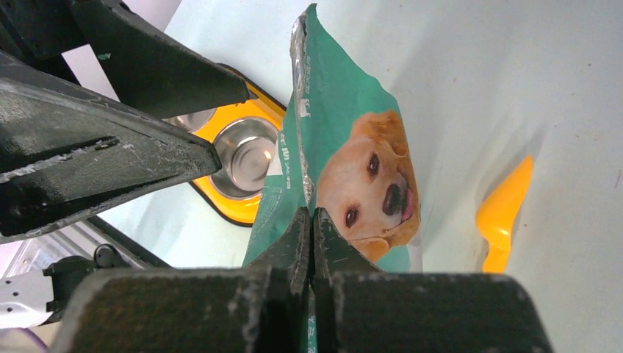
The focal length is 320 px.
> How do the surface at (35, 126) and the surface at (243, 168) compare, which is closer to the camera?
surface at (35, 126)
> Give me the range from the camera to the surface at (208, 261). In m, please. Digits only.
0.535
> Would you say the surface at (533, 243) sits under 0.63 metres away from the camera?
Yes.
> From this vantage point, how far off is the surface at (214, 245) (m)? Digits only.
0.539
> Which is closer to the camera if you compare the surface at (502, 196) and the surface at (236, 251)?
surface at (502, 196)
